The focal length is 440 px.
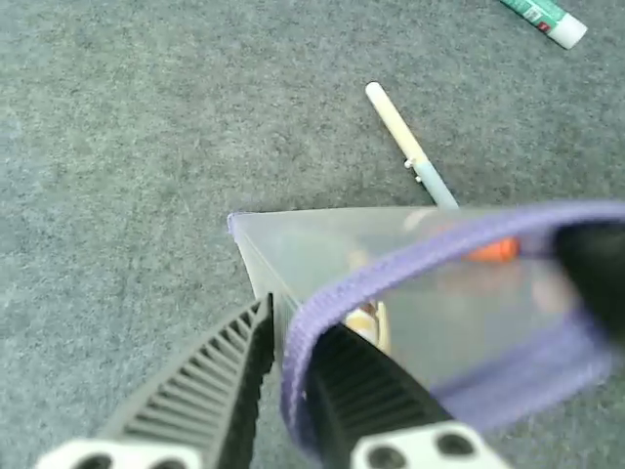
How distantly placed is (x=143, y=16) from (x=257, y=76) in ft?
0.246

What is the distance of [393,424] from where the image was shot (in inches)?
3.26

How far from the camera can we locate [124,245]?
0.252 meters

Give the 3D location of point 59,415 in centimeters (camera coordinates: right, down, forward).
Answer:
(-13.1, 9.9, 23.9)

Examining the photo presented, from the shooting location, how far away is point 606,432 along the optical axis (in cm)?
30.4

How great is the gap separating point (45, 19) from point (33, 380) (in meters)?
0.203

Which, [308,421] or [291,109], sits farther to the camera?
[291,109]

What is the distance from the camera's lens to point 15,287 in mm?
240

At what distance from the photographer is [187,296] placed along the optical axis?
0.829 feet

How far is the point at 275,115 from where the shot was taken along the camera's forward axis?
27.3cm

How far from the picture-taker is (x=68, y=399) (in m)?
0.240

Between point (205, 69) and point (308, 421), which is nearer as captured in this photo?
point (308, 421)

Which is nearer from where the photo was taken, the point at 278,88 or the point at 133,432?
the point at 133,432

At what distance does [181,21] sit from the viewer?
0.881 ft

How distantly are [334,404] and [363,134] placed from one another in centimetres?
21.6

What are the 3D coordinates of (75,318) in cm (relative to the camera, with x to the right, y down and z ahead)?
(-12.4, 4.7, 24.2)

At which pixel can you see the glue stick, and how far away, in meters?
(549,18), 0.299 meters

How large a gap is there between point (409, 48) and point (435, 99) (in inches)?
1.44
